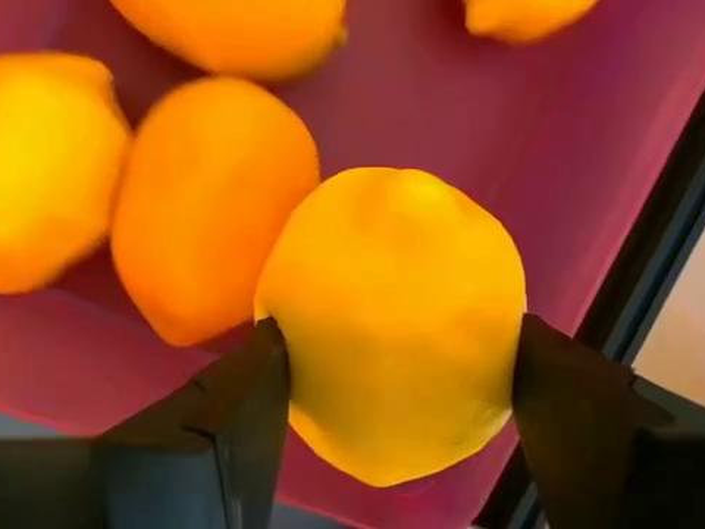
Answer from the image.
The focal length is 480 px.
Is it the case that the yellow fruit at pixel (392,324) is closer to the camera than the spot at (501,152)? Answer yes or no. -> Yes.
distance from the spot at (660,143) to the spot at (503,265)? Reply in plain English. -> Going straight from the spot at (660,143) to the spot at (503,265) covers 103 mm.
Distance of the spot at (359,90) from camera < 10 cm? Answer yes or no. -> No.
